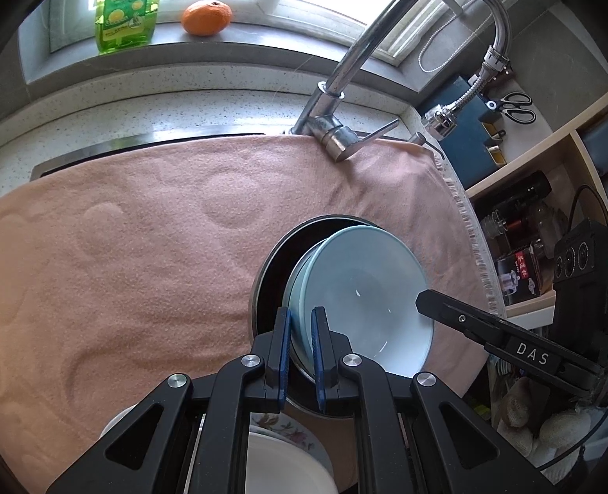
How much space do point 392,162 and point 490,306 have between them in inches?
14.22

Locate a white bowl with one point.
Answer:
(290, 469)

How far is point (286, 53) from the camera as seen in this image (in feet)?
0.98

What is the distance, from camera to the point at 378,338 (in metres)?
0.16

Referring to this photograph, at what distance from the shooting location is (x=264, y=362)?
8.1cm

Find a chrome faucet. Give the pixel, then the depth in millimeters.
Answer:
(334, 123), 270 millimeters

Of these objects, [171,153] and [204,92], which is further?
[204,92]

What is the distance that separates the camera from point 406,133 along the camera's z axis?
1.638 ft

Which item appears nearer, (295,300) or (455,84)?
(295,300)

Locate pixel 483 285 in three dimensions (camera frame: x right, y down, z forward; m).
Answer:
(0.361, 0.075, 0.381)

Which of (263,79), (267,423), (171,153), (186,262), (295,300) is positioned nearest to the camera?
(295,300)

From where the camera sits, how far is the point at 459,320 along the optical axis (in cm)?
12.7

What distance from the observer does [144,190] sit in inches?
7.33

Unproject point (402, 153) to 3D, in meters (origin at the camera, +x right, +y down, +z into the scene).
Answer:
(0.171, -0.162, 0.373)

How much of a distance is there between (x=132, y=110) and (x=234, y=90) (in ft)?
0.56

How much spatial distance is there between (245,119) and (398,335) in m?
0.34

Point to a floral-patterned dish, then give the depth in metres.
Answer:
(282,426), 0.146 metres

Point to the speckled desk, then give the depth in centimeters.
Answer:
(149, 113), 25.2 centimeters

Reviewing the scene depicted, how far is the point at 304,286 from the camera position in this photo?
11.9 cm

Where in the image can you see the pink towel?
(130, 246)

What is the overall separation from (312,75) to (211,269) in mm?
372

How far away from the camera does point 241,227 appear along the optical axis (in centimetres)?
21.5
